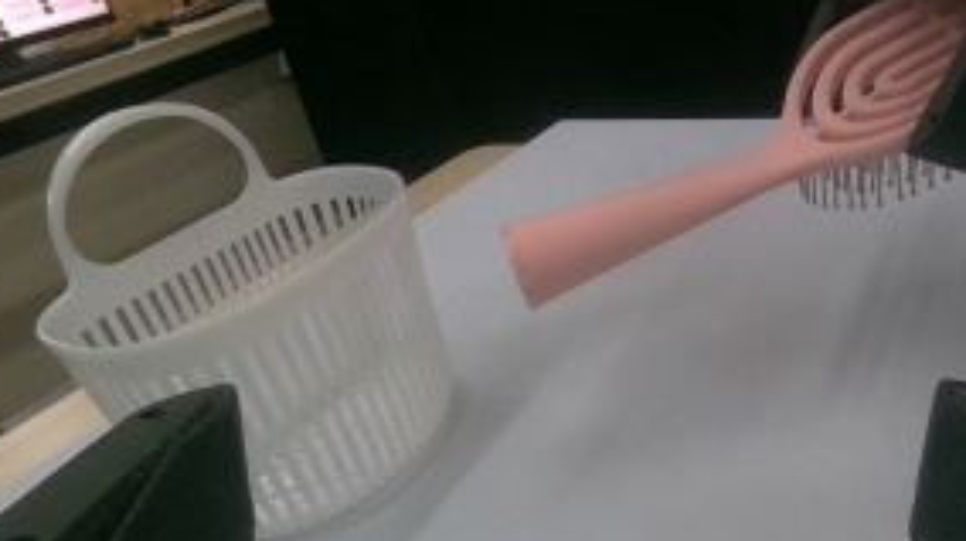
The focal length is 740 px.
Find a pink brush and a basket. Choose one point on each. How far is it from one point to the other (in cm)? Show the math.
Pink brush: pixel (869, 69), depth ~ 24.2 cm
Basket: pixel (273, 304), depth ~ 22.2 cm
Difference across the image ~ 20.6 cm
Depth difference = 24.2 - 22.2 = 2.0 cm
Distance = sqrt(difference across the image**2 + depth difference**2) = sqrt(20.6**2 + 2.0**2) = 20.7 cm
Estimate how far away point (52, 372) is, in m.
1.355
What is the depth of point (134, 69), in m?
1.366
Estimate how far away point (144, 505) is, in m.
0.070
